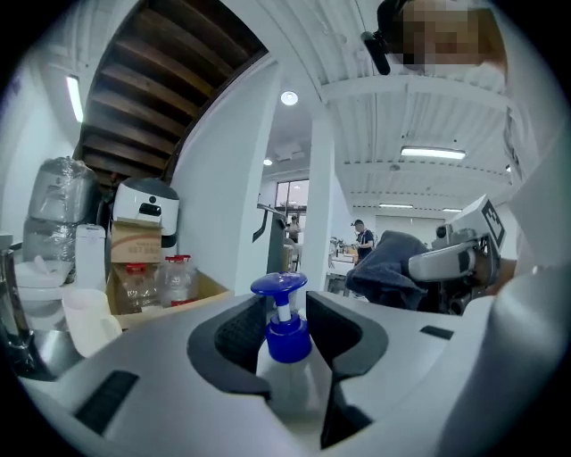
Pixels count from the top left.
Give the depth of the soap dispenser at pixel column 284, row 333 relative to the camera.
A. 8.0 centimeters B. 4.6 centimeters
A
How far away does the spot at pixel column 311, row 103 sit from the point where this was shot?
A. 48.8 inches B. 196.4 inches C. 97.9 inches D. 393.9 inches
A
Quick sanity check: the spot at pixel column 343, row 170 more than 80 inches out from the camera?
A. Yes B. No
A
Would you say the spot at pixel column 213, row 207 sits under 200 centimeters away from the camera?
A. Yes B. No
A
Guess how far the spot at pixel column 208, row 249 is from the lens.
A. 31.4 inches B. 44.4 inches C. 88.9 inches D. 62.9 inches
A
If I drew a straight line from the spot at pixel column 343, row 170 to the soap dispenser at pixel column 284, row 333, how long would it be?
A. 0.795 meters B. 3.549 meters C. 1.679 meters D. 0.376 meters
B
